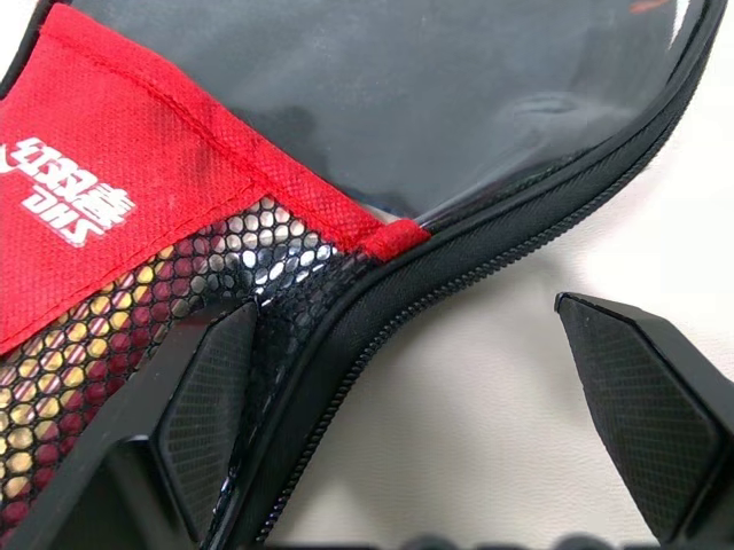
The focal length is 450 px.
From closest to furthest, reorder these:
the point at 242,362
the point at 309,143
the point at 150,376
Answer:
the point at 150,376
the point at 242,362
the point at 309,143

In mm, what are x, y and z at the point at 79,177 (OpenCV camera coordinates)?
(-66, -23, 104)

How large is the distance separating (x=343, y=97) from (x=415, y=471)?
0.095 m

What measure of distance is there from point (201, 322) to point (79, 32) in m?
0.101

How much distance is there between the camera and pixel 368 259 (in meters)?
0.092

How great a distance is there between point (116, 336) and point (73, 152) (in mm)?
48

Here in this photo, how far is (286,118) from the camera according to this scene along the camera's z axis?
0.117 meters

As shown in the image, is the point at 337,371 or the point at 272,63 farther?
the point at 272,63

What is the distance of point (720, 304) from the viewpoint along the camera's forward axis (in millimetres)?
117

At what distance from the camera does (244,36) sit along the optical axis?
12.8 cm

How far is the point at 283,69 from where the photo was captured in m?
0.123

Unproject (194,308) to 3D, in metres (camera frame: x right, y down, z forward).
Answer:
(-0.034, 0.007, 0.091)

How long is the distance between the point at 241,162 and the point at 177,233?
0.071 ft

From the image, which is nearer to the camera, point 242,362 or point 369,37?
point 242,362

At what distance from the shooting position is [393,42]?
0.124m

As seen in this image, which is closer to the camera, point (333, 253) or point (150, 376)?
point (150, 376)

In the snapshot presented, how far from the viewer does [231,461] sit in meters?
0.085

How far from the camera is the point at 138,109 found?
0.112m

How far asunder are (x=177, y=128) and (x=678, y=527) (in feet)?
0.411

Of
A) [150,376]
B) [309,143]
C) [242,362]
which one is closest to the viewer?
[150,376]

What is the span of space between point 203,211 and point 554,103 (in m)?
0.092

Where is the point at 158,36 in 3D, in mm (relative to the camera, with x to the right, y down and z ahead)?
(-57, -67, 125)

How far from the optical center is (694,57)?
0.120m
